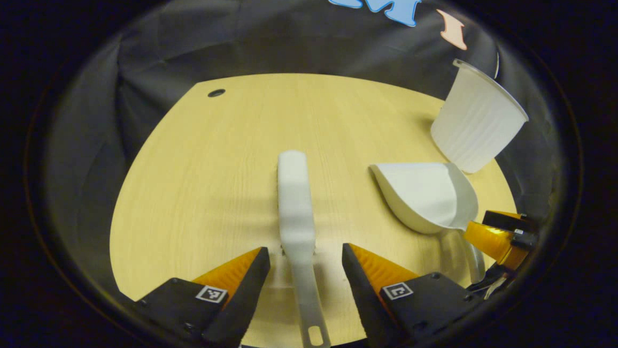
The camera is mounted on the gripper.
Camera-to-dustpan seen at (426,195) range? Measure in centimeters. Leave out the unit.
24.1
Does the wooden desktop seen at (212,181) appear deeper in the image than the spot at pixel (331,91)? (yes/no)
No
So how far away from us is the spot at pixel (339,52) in this picture? Measure in centimeters. Leave out the unit.
41.2
